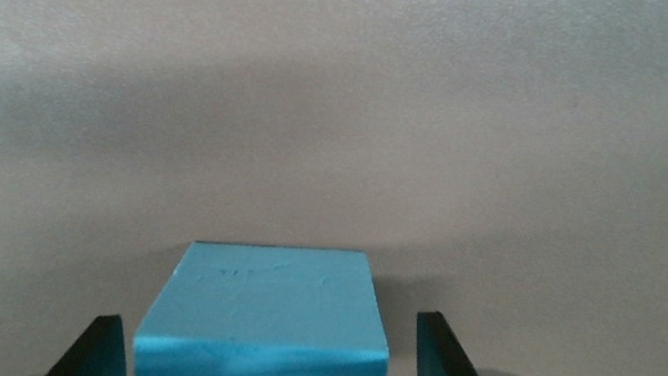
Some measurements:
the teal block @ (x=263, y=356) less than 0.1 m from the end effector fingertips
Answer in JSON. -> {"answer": true}
